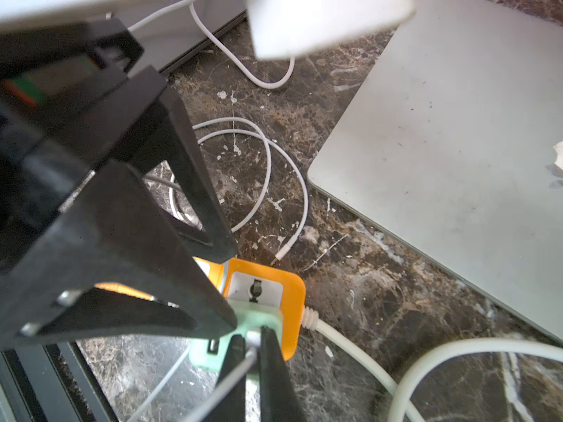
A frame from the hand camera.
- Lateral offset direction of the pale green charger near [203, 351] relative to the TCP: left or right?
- left
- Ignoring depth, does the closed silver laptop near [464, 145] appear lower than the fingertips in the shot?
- No.
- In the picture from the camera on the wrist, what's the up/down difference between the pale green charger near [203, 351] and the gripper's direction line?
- Jog 0.4 inches down.
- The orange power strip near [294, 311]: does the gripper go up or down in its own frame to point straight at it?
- You'd move down.
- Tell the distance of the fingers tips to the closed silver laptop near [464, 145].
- Something like 7.8 inches.
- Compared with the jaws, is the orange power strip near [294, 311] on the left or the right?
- Easy: right.
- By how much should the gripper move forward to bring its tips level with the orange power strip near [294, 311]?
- Roughly 1.6 inches.
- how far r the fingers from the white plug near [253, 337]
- Looks like 0.1 inches.
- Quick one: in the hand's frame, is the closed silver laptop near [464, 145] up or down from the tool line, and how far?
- Go 1.9 inches up.
